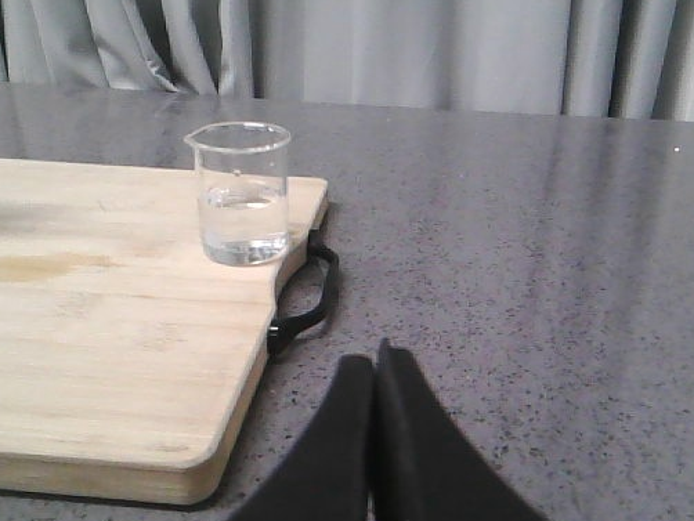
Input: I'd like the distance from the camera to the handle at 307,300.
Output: 34.6cm
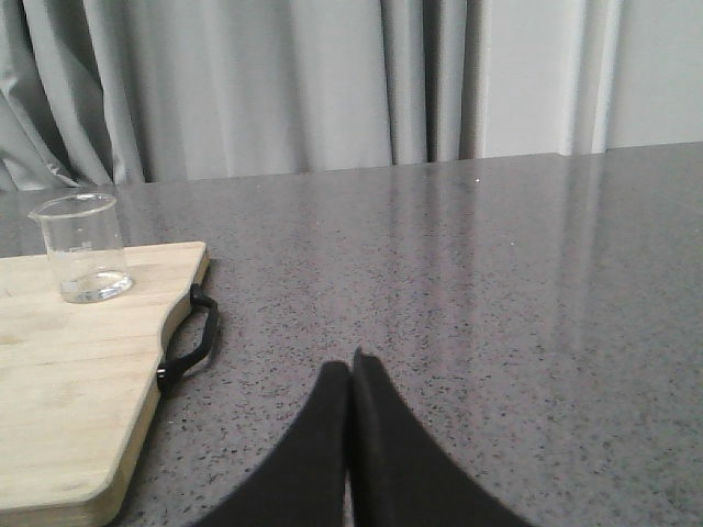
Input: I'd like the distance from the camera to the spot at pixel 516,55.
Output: 72.6cm
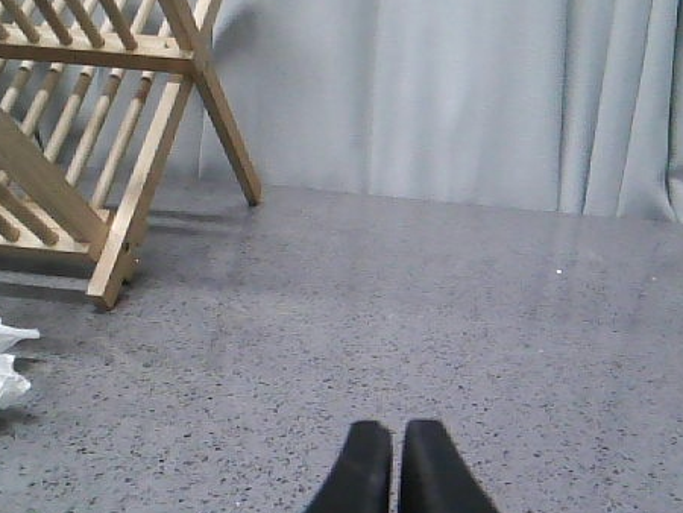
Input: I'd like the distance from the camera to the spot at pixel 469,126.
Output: 73.5cm
